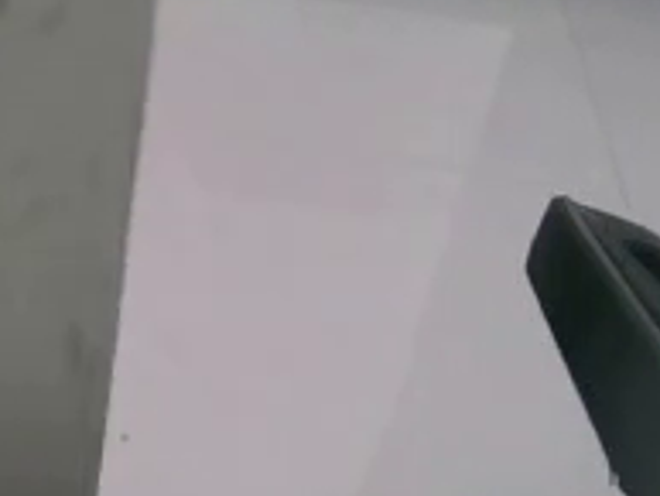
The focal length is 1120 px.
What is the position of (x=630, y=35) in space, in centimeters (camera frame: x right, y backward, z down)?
(36.1, -155.6, -26.5)

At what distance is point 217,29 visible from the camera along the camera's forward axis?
1392 mm

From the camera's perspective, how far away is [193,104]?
48.15 inches

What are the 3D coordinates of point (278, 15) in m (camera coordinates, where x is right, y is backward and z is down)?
(-0.074, -1.474, -0.298)

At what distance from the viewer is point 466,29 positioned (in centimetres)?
155.4

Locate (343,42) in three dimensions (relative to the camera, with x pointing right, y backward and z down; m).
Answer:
(0.007, -1.441, -0.253)

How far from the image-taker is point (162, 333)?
0.916 metres

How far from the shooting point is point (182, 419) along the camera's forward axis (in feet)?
2.772

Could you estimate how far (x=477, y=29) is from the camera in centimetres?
156.0

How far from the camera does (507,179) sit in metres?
1.234

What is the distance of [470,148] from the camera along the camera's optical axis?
1.274 m

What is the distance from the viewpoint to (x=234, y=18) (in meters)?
1.437
